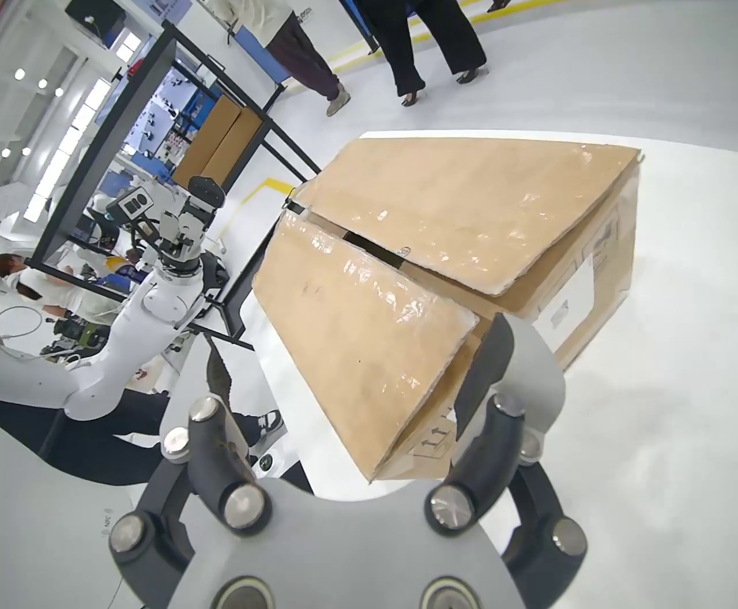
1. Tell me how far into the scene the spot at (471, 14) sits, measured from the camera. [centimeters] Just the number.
191.5
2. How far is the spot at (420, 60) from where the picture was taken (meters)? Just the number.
2.111
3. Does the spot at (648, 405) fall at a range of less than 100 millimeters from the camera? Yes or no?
No.
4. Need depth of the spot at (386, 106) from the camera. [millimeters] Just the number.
2075
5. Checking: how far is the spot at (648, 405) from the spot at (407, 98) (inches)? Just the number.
87.0
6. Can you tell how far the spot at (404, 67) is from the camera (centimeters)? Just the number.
165.4
